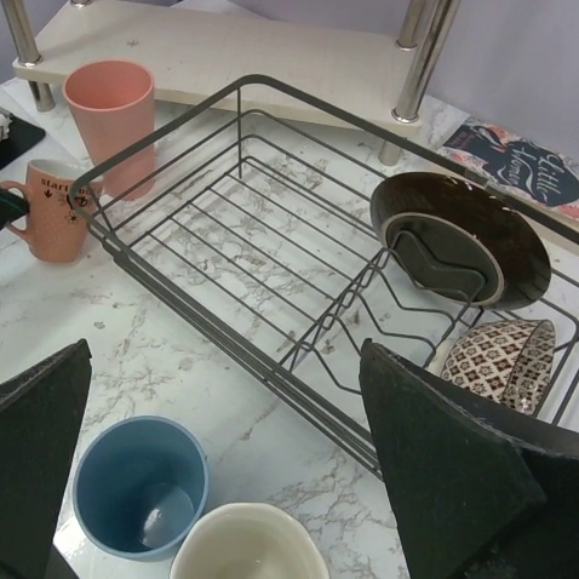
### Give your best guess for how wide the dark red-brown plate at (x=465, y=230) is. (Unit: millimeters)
152 millimeters

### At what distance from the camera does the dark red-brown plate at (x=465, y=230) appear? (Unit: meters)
0.354 meters

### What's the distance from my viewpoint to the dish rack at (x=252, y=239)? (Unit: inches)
20.2 inches

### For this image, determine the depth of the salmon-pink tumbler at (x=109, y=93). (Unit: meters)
0.499 meters

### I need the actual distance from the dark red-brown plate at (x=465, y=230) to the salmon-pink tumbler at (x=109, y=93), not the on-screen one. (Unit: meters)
0.375 meters

